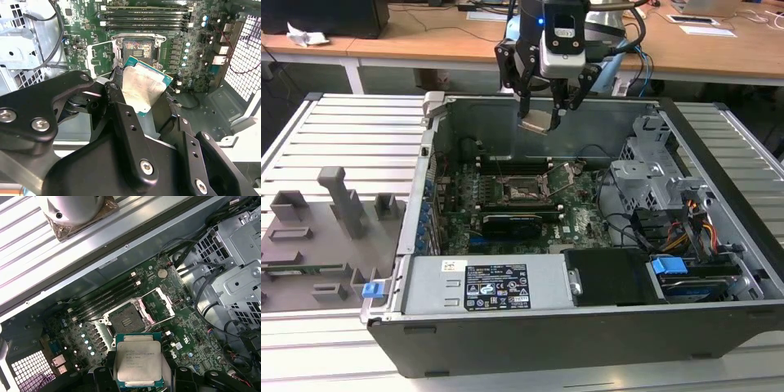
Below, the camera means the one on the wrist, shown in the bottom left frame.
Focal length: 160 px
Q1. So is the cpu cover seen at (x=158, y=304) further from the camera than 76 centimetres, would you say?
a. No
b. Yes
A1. a. No

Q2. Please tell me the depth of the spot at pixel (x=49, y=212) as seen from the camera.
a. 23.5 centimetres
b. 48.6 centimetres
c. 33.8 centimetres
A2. c. 33.8 centimetres

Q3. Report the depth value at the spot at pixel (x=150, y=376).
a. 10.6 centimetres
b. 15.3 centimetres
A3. b. 15.3 centimetres

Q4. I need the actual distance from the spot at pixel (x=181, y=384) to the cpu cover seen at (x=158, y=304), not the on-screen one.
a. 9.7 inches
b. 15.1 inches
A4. a. 9.7 inches

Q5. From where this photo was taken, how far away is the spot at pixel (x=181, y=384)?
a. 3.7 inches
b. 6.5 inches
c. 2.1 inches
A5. a. 3.7 inches

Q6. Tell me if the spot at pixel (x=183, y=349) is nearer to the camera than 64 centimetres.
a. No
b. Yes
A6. b. Yes

